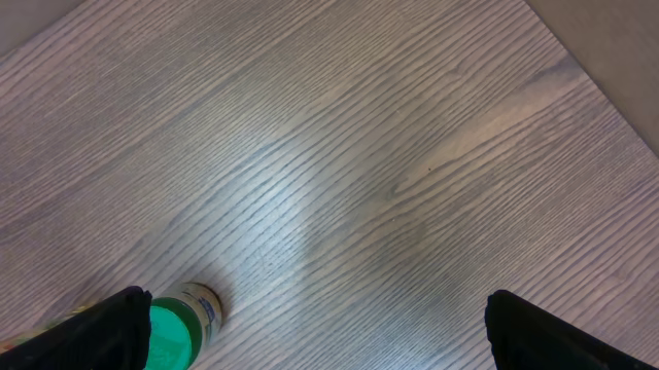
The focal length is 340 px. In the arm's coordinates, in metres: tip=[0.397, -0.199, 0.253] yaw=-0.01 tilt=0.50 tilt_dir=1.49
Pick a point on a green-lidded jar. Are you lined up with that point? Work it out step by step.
Green-lidded jar: pixel (176, 329)
Spot straight below the gripper: (318, 234)
Error right in the image ≈ -0.111 m
Error up in the image ≈ -0.067 m
Image right, in the arm's axes = (cos(yaw), sin(yaw)) = (cos(-0.01), sin(-0.01)) = (1.000, -0.010)
Image up, in the arm's axes = (-sin(yaw), cos(yaw)) = (0.010, 1.000)
Move = error right × image right + error up × image up = -0.111 × (1.000, -0.010) + (-0.067) × (0.010, 1.000) = (-0.112, -0.066) m
Target = tip + move = (0.397, -0.199) + (-0.112, -0.066) = (0.285, -0.265) m
Length of the move = √((-0.112)² + (-0.066)²) = 0.130 m
Lined up (within 0.02 m)? 0.130 ≥ 0.02, so no
